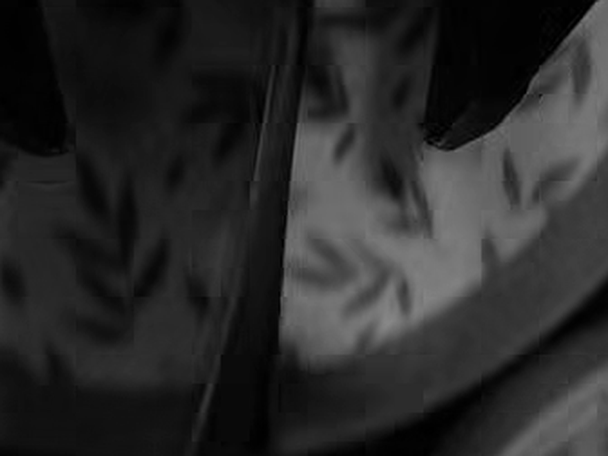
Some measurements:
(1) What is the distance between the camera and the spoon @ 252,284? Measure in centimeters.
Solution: 13.2 cm
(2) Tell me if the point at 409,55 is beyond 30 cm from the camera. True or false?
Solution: false
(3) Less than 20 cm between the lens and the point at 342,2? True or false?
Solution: true
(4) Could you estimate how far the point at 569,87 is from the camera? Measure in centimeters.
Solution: 14.0 cm
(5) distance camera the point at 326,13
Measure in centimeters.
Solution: 12.7 cm
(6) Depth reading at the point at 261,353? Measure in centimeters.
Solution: 13.4 cm
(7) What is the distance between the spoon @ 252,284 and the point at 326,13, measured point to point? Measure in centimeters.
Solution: 4.9 cm
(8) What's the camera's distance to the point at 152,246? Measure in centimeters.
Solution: 12.9 cm
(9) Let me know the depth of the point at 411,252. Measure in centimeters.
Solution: 14.2 cm
